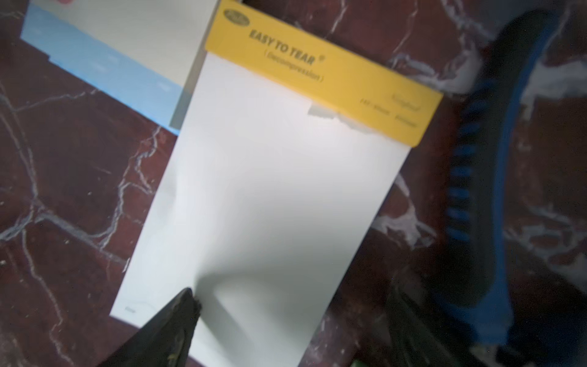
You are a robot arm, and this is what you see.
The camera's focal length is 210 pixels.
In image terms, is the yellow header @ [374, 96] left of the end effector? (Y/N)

N

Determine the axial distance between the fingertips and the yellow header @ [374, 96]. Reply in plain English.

The approach-axis offset between the TCP and the yellow header @ [374, 96] is 0.8 in.

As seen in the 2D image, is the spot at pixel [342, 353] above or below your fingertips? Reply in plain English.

The spot at pixel [342, 353] appears below the fingertips in the 2D image.

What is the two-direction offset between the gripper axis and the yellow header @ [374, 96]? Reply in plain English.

The in-plane displacement from the gripper axis to the yellow header @ [374, 96] amounts to 1.2 in to the right and 3.1 in up.

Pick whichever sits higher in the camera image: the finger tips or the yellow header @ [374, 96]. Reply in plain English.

In the camera image, the yellow header @ [374, 96] appears higher than the finger tips.

